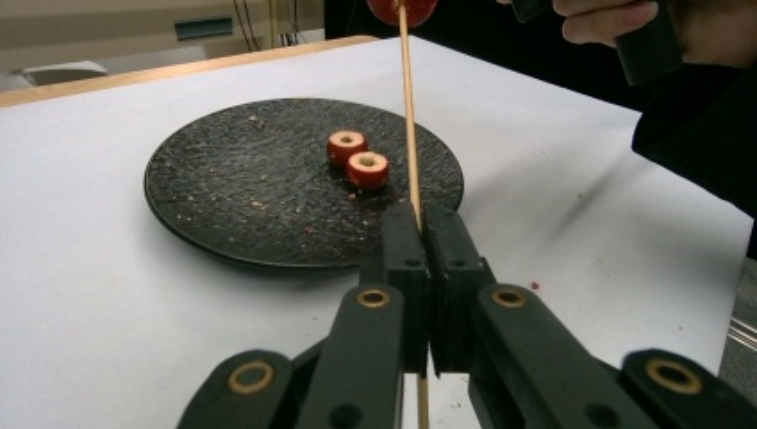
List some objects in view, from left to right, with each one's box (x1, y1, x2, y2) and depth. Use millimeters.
black round plate: [145, 98, 462, 268], 262 mm
red cored fruit: [327, 130, 368, 168], 278 mm
red cored fruit: [346, 152, 389, 189], 260 mm

